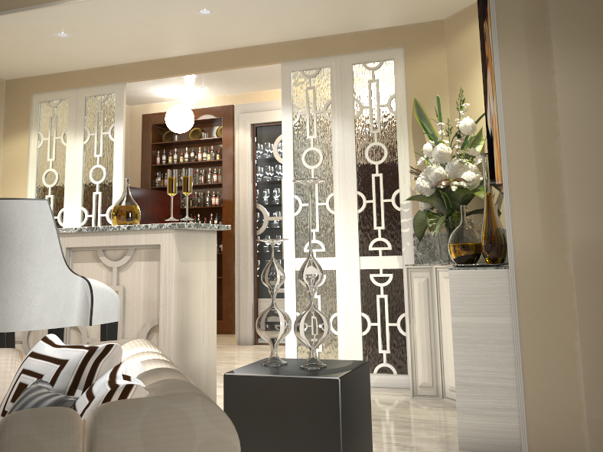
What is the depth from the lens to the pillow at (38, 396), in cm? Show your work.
Edge pixels: (12, 405), (77, 399)
Actual span across the view ~ 11.2 cm
Apparent span = sqrt((77 - 12)**2 + (405 - 399)**2) = 65 px
Focal length ~ 680 px
Distance = focal length * actual span / apparent span = 680 * 11.2 / 65 = 117.2 cm
